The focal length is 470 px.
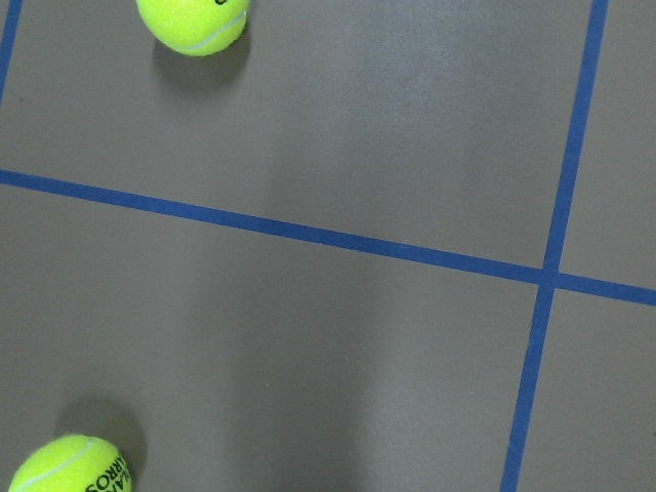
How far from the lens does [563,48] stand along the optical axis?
1.019ft

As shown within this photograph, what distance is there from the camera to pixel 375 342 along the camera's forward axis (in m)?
0.317

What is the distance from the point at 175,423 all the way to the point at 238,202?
0.524 ft

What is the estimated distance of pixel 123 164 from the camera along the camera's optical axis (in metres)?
0.335

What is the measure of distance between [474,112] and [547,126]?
0.159 ft

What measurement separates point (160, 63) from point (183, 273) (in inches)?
5.91

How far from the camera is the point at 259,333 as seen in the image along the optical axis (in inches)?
12.76

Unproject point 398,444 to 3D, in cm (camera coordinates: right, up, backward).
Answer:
(4.6, -13.3, -31.4)

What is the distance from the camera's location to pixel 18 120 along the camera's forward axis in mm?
343

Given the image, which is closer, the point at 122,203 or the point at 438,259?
the point at 438,259

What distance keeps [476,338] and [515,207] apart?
0.090m

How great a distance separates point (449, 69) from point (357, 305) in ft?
0.560

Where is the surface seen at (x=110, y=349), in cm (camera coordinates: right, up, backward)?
(-15.4, -7.4, -33.3)

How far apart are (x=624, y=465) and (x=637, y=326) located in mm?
90

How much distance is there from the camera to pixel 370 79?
0.322 meters

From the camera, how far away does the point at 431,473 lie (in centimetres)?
31.2

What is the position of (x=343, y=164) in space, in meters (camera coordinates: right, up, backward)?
(0.011, 0.054, -0.322)

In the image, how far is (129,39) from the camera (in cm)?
33.8

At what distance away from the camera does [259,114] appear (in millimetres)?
328
